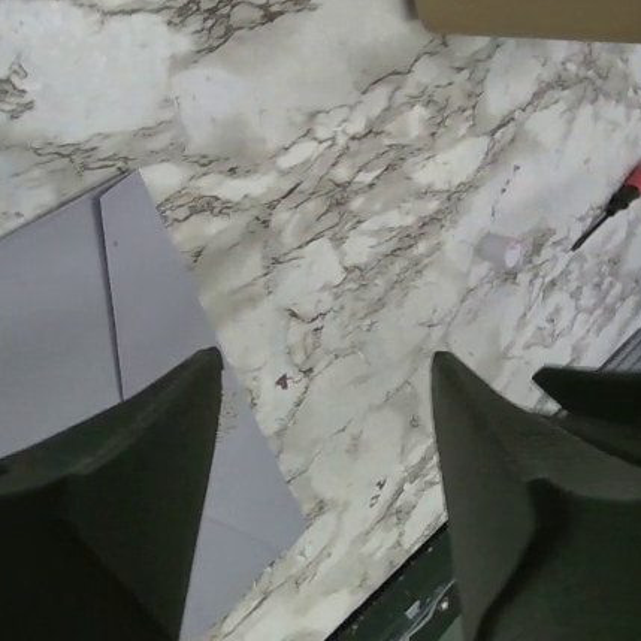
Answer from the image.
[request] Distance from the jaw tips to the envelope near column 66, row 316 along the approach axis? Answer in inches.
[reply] roughly 1.6 in
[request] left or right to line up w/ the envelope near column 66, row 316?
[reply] left
